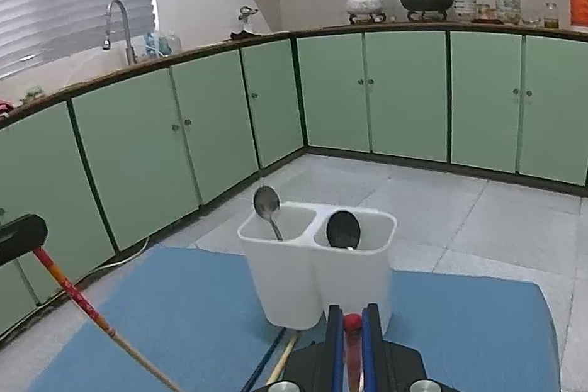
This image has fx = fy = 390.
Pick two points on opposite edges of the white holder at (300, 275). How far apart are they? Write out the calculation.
Real size: about 13.7 cm
Edges: (311, 327), (318, 204)
Size in pixels = sqrt((318 - 311)^2 + (327 - 204)^2) = 123 px
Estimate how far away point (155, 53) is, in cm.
187.5
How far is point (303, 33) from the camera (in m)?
2.089
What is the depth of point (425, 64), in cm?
182.3
